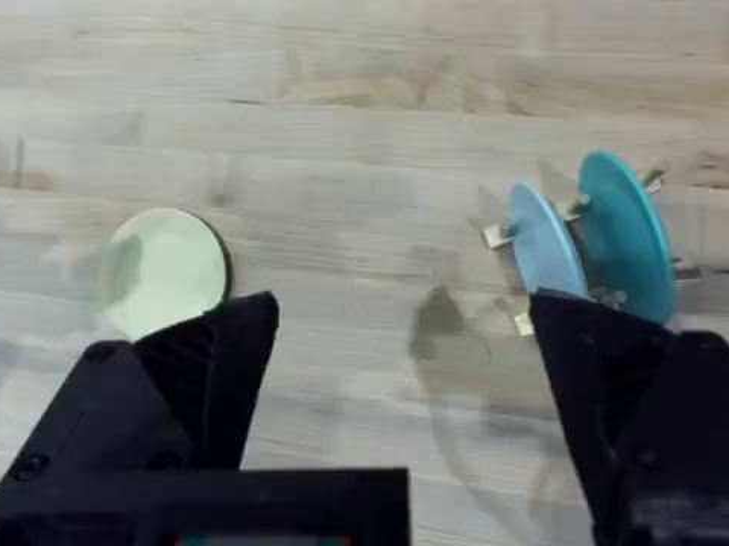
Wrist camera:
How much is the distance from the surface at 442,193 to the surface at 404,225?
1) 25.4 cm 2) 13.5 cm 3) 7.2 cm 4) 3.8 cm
4) 3.8 cm
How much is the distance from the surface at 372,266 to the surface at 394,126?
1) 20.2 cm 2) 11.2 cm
2) 11.2 cm
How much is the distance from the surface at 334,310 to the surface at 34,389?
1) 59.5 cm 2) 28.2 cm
2) 28.2 cm
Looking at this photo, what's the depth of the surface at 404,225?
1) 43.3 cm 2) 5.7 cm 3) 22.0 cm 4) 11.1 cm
1) 43.3 cm
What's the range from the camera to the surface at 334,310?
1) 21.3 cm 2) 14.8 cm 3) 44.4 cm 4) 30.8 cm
3) 44.4 cm
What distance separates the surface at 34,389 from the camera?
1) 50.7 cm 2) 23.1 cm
1) 50.7 cm
